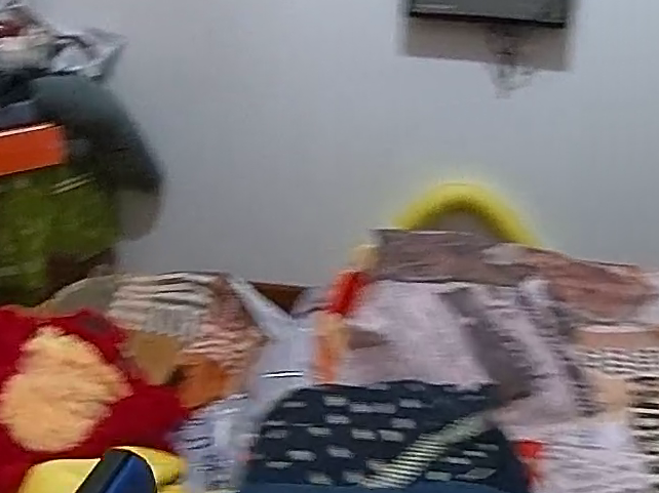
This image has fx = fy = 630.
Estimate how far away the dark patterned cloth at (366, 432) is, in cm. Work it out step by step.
Actual span ≈ 19.5 cm
Edge pixels: (260, 429), (505, 438)
Apparent span = √((505 - 260)² + (438 - 429)²) = 245 px
Distance = focal length · actual span / apparent span = 630 · 19.5 / 245 = 50.1 cm
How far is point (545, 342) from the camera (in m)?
0.758
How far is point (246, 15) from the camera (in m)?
1.493
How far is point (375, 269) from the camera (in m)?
0.776
